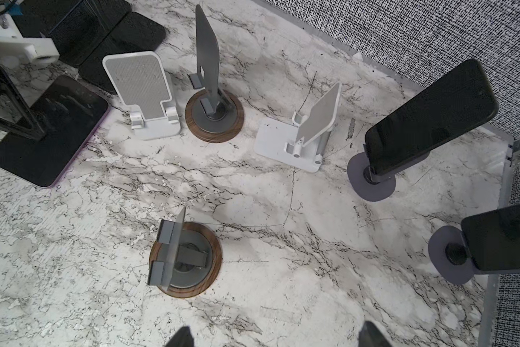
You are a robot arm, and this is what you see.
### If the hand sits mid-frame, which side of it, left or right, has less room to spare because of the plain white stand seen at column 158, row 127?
Left.

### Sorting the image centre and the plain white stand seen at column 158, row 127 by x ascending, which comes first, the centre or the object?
The object.

